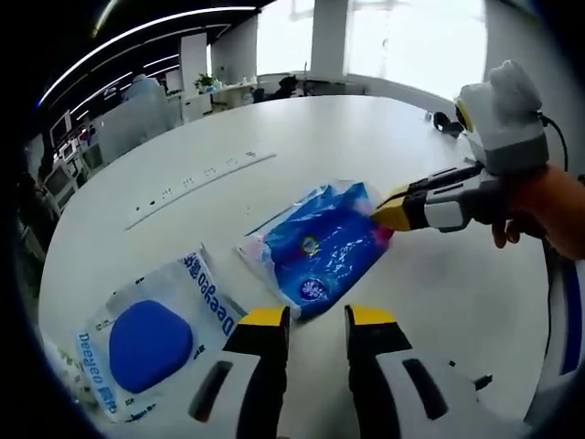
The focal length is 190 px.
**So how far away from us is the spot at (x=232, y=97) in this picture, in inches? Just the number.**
116.7

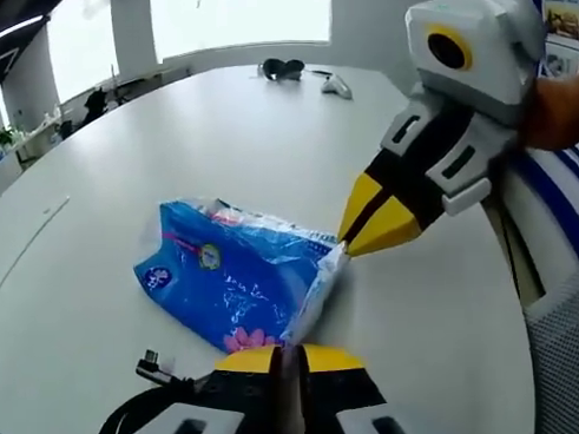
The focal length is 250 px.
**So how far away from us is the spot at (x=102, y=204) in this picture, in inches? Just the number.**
10.0

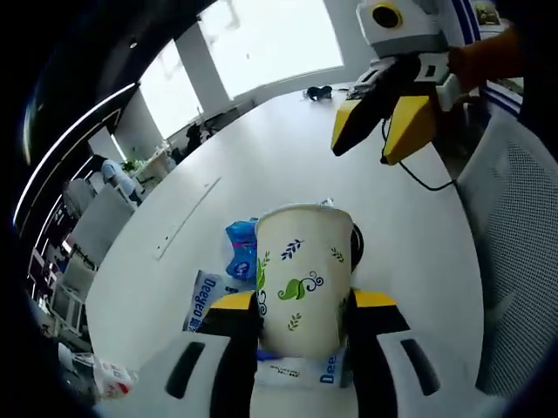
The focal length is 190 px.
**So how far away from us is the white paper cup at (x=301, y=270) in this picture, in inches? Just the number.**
3.5

